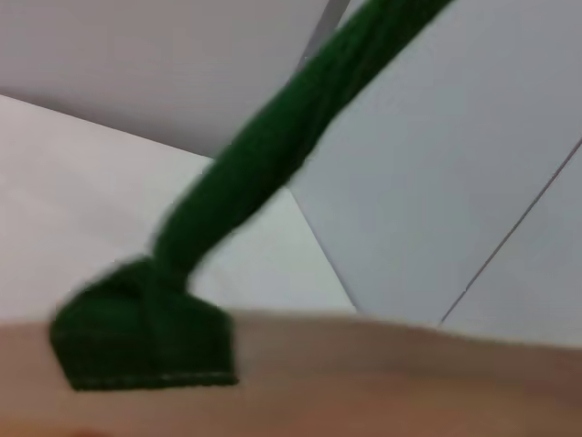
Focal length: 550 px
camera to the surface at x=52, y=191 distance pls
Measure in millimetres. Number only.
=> 477
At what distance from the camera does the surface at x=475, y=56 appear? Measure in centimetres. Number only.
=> 48.2
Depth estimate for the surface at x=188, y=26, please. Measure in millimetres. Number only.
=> 629
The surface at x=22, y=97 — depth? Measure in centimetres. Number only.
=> 60.4
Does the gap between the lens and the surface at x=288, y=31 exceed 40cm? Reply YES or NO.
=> YES
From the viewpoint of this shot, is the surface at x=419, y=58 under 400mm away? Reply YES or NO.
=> NO
